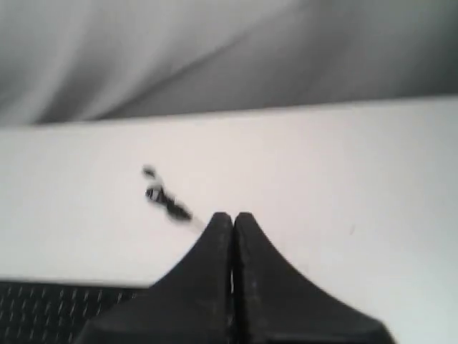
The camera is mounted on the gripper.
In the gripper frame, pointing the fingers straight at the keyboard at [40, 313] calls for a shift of 23.6cm left and 26.8cm down.
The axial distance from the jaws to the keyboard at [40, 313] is 25.5cm.
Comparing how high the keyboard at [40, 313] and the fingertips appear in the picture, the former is lower.
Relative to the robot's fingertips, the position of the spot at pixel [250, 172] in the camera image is higher.
